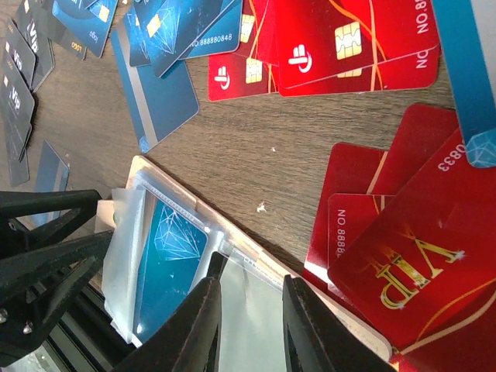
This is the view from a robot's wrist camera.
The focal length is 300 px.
If I slice the image with a vertical cut through the gripper, which piece, left or right, would contain the black VIP card at (x=18, y=48)? left
If someone pokes the left side of the black VIP card at (x=18, y=48) from the camera's perspective, does it slide farther or closer with respect to the blue card at (x=466, y=21)? closer
Put a dot at the midpoint of the blue card at (x=466, y=21) and the red card at (x=328, y=38): is the red card at (x=328, y=38) to the dot's right or left? left
